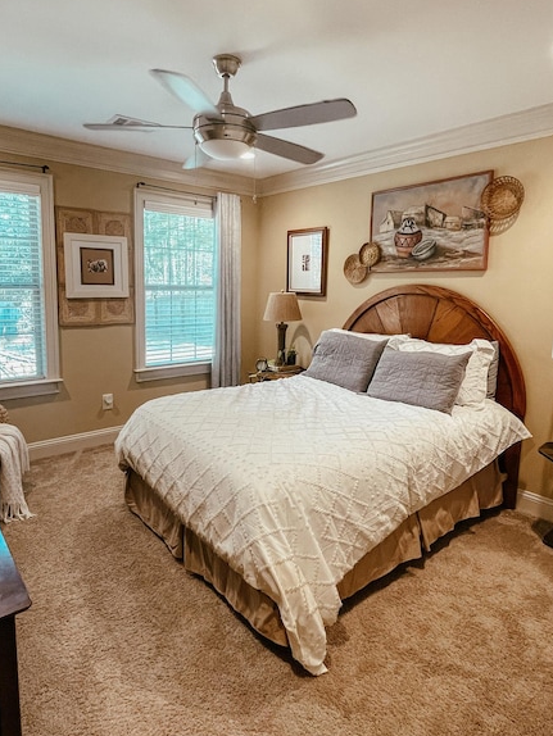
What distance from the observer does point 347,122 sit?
3016 mm

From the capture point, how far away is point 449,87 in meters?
2.50

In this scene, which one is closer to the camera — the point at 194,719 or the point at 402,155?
the point at 194,719

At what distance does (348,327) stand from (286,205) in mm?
1542

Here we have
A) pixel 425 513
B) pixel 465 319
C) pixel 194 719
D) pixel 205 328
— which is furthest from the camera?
pixel 205 328

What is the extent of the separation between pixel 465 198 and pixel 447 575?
2506mm

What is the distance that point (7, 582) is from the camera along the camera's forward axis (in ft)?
3.39

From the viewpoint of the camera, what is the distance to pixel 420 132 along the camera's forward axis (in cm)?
323

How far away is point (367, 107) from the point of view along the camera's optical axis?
2.77 metres

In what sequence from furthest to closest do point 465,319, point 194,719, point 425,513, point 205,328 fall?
1. point 205,328
2. point 465,319
3. point 425,513
4. point 194,719

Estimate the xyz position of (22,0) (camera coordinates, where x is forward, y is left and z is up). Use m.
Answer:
(1.71, 1.05, 1.53)

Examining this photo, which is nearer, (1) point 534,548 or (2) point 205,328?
(1) point 534,548

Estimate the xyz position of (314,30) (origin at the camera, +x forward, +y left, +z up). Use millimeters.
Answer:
(1909, -171, 1530)

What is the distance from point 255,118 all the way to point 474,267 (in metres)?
1.97

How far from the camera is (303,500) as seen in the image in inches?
73.7

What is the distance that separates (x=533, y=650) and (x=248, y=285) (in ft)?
13.0

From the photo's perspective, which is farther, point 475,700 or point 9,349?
point 9,349

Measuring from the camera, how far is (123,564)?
2.45 metres

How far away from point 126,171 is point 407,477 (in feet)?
11.3

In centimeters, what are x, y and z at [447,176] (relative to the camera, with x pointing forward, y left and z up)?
(330, -128, 147)

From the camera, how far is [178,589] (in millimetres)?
2275

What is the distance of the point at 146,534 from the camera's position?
2.75 meters

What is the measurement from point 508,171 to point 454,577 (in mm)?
2595
